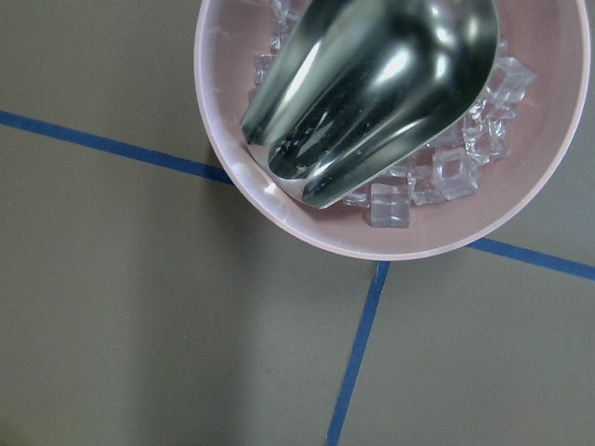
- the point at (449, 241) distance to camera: 23.2 centimeters
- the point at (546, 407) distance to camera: 33.6 centimeters
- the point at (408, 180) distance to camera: 27.4 centimeters
